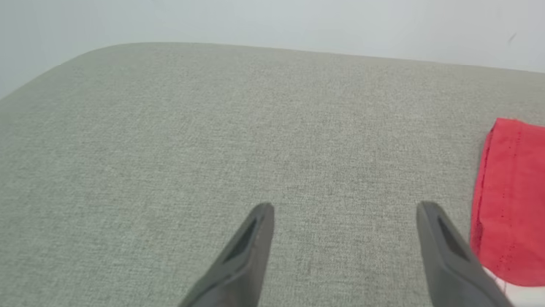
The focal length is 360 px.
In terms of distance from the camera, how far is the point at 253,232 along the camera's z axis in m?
0.096

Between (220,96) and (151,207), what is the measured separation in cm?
13.6

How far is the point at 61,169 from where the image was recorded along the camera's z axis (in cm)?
25.7

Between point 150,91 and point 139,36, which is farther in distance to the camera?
point 139,36

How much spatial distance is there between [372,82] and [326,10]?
0.312 meters

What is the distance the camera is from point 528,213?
17.6 centimetres

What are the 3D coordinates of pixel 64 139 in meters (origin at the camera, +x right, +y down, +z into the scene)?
(-0.149, -0.009, 0.288)

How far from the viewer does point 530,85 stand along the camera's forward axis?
13.53 inches

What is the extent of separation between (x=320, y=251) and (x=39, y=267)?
0.143 meters

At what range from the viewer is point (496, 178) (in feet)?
0.660

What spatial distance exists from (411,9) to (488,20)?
5.06 inches

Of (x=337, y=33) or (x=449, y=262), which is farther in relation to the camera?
(x=337, y=33)

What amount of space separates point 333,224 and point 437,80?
0.232 metres

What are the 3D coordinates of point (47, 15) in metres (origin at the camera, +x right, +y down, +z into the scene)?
(-0.378, -0.231, 0.700)

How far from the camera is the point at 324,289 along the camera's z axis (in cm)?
16.4

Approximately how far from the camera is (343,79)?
350mm

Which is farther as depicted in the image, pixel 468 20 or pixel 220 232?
pixel 468 20

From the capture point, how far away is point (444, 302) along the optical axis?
0.074 meters

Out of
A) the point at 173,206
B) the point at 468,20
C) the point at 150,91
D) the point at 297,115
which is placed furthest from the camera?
the point at 468,20

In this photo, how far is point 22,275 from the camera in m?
0.190

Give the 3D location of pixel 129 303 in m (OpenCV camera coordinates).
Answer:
(-0.067, 0.071, 0.171)

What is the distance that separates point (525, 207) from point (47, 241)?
26.9cm

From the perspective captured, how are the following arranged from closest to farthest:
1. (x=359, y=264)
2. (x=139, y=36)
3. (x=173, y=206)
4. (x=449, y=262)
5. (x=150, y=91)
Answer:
(x=449, y=262), (x=359, y=264), (x=173, y=206), (x=150, y=91), (x=139, y=36)
